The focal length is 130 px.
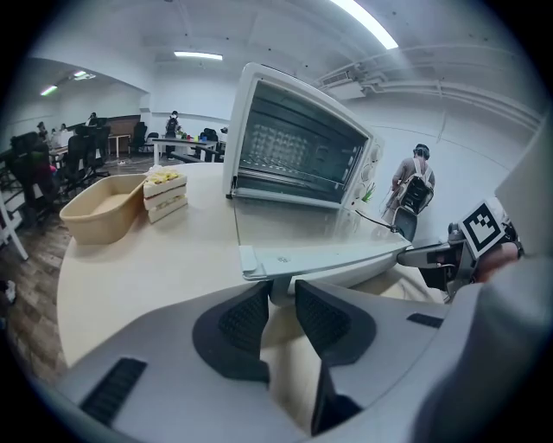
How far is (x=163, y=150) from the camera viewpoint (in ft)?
9.854

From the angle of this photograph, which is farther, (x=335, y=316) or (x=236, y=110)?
(x=236, y=110)

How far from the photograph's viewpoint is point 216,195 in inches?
11.39

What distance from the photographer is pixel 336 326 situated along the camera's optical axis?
2.41 inches

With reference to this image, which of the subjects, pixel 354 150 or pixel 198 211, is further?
pixel 354 150

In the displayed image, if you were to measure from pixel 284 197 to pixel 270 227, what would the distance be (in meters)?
0.103

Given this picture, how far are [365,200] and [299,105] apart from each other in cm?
47.9

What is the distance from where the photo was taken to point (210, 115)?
125.61 inches

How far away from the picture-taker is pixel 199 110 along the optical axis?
9.764 ft

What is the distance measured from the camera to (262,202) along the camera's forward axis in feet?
1.053

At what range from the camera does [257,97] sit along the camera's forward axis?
0.219 metres

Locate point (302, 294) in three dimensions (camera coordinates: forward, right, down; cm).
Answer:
(9.5, 1.9, 6.1)

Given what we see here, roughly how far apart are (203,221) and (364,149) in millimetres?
427

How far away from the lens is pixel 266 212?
11.02 inches

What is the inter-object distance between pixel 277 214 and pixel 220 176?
11.60 inches

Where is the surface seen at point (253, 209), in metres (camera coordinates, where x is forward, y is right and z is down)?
(0.276, -0.054, -0.019)

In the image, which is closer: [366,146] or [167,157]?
[366,146]

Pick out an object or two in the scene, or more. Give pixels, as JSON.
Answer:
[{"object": "door handle", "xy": [346, 270]}]
